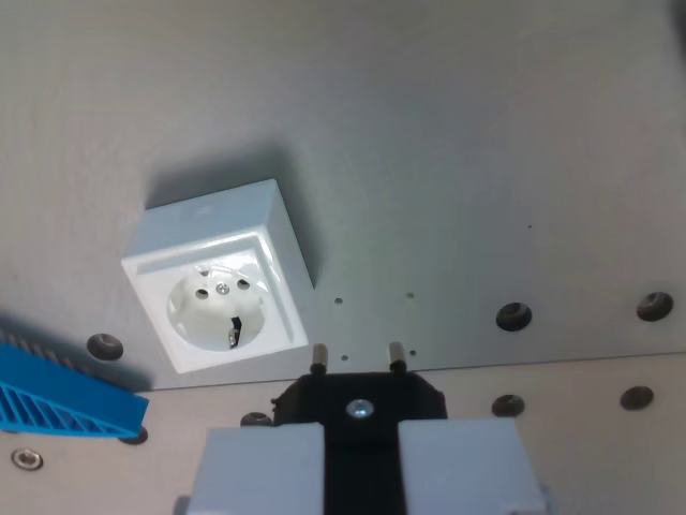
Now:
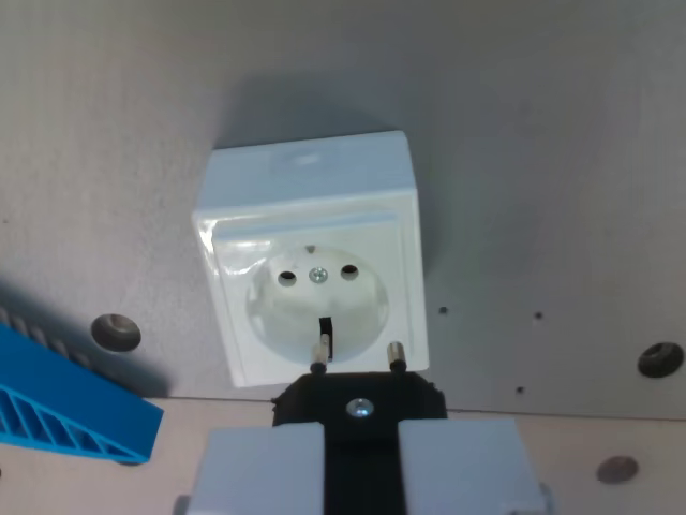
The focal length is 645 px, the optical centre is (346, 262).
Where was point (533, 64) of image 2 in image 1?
[352, 121]
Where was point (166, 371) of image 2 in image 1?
[146, 371]
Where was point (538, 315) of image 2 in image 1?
[410, 295]
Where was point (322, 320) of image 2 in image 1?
[233, 319]
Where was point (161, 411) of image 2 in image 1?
[147, 400]
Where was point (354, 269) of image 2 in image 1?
[245, 282]
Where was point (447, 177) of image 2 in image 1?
[314, 205]
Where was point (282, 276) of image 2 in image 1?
[198, 292]
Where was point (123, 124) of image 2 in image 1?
[81, 201]
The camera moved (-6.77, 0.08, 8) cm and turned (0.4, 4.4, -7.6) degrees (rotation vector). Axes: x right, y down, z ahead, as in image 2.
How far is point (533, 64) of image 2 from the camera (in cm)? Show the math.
In image 1: (352, 121)
Lens distortion: small
With the camera's turn undone = (352, 121) rotated by (-0.4, -4.4, 7.6) degrees = (321, 124)
Disparity in x = 321 - 533 = -212 px
Pixels from centre = 321 - 346 = -25 px
Depth = (focal length × move right - pixels from centre × move ahead) / disparity = (645 × (-6.77) - (-25) × 8) / (-212) = (-4366.65 - (-200)) / (-212) = -4166.65 / (-212) = 19.7 cm
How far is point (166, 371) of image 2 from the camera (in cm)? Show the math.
In image 1: (146, 371)
Lens distortion: small
With the camera's turn undone = (146, 371) rotated by (-0.4, -4.4, 7.6) degrees = (77, 347)
Disparity in x = 77 - 166 = -89 px
Pixels from centre = 77 - 346 = -269 px
Depth = (focal length × move right - pixels from centre × move ahead) / disparity = (645 × (-6.77) - (-269) × 8) / (-89) = (-4366.65 - (-2152)) / (-89) = -2214.65 / (-89) = 24.9 cm
